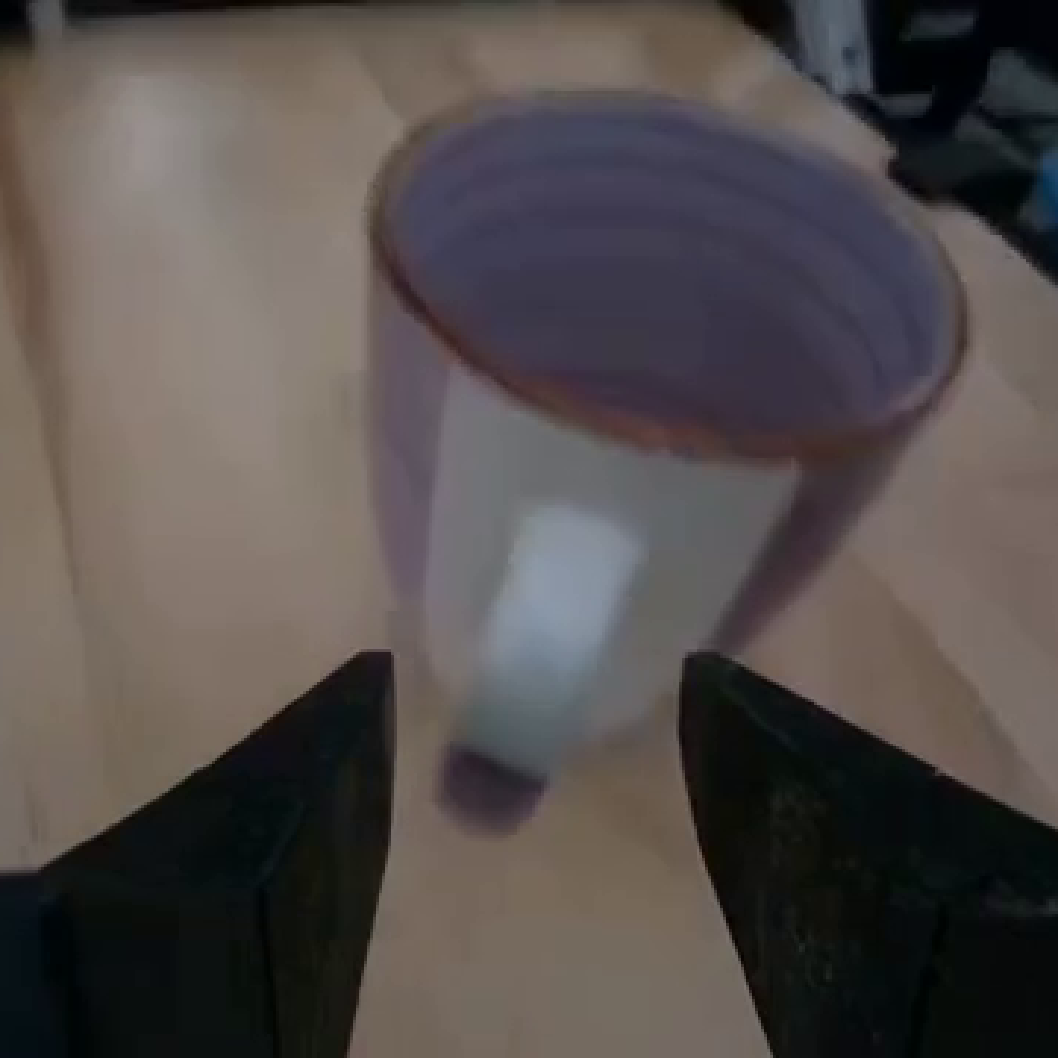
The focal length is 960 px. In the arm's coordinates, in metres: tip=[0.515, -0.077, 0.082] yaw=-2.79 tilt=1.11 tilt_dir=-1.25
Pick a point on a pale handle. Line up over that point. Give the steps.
Pale handle: pixel (556, 615)
Spot straight below the gripper: (493, 967)
Error right in the image ≈ 0.001 m
Error up in the image ≈ 0.015 m
Image right, in the arm's axes = (cos(yaw), sin(yaw)) = (cos(-2.79), sin(-2.79)) = (-0.939, -0.344)
Image up, in the arm's axes = (-sin(yaw), cos(yaw)) = (0.344, -0.939)
Move = error right × image right + error up × image up = 0.001 × (-0.939, -0.344) + 0.015 × (0.344, -0.939) = (0.004, -0.014) m
Goal = tip + move = (0.515, -0.077) + (0.004, -0.014) = (0.519, -0.091) m
Length of the move = √(0.004² + (-0.014)²) = 0.015 m
Lined up already (within 0.02 m)? 0.015 < 0.02, so yes
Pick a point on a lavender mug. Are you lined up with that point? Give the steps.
Lavender mug: pixel (745, 277)
Spot straight below the gripper: (493, 967)
Error right in the image ≈ 0.039 m
Error up in the image ≈ 0.090 m
Image right, in the arm's axes = (cos(yaw), sin(yaw)) = (cos(-2.79), sin(-2.79)) = (-0.939, -0.344)
Image up, in the arm's axes = (-sin(yaw), cos(yaw)) = (0.344, -0.939)
Move = error right × image right + error up × image up = 0.039 × (-0.939, -0.344) + 0.090 × (0.344, -0.939) = (-0.006, -0.098) m
Goal = tip + move = (0.515, -0.077) + (-0.006, -0.098) = (0.509, -0.175) m
Length of the move = √((-0.006)² + (-0.098)²) = 0.098 m
Lined up (within 0.02 m)? 0.098 ≥ 0.02, so no
